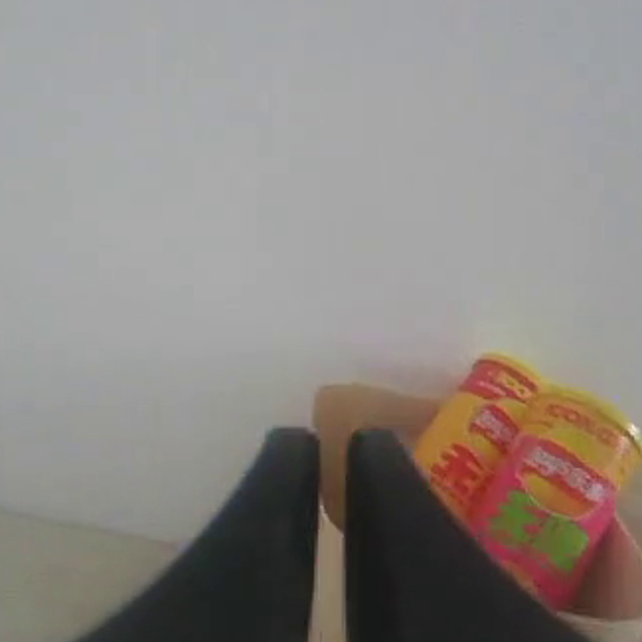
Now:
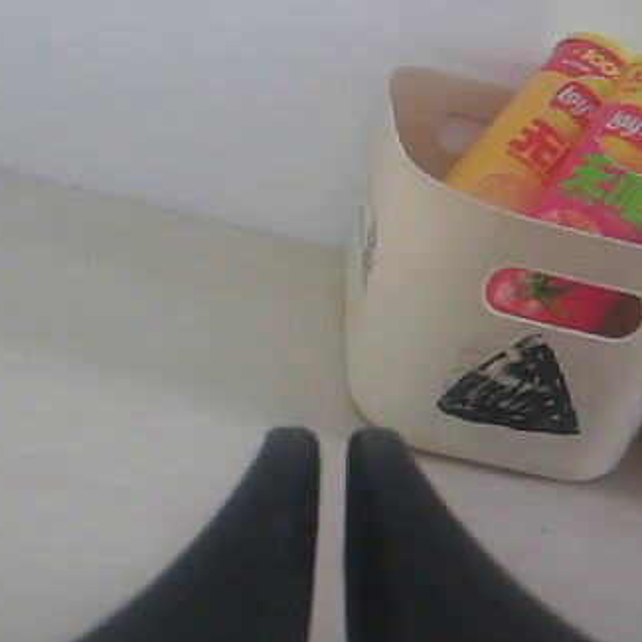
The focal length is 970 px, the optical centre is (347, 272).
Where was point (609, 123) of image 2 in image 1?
[528, 458]
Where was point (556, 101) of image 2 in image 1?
[474, 425]
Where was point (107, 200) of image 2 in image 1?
[23, 520]
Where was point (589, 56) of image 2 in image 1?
[503, 378]
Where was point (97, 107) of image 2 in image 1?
[19, 427]
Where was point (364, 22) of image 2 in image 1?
[289, 343]
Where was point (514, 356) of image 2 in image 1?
out of view
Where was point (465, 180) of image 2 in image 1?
hidden
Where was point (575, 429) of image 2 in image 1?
out of view
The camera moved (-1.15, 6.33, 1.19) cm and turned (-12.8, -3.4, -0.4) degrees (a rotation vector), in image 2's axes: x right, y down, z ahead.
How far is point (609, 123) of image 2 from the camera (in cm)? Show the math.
Match in image 1: (528, 458)
Lens distortion: small
With the camera's turn undone = (528, 458) rotated by (12.8, 3.4, 0.4) degrees = (584, 241)
Disparity in y = 241 - 123 = 118 px
Pixels from centre = 241 - 272 = -31 px
Depth = (focal length * move down - pixels from centre * move ahead) / disparity = (970 * 6.33 - (-31) * 1.19) / 118 = (6140.1 - (-36.89)) / 118 = 6176.99 / 118 = 52.3 cm
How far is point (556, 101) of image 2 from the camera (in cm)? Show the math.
Match in image 1: (474, 425)
Lens distortion: small
With the camera's turn undone = (474, 425) rotated by (12.8, 3.4, 0.4) degrees = (531, 208)
Disparity in y = 208 - 101 = 107 px
Pixels from centre = 208 - 272 = -64 px
Depth = (focal length * move down - pixels from centre * move ahead) / disparity = (970 * 6.33 - (-64) * 1.19) / 107 = (6140.1 - (-76.16)) / 107 = 6216.26 / 107 = 58.1 cm
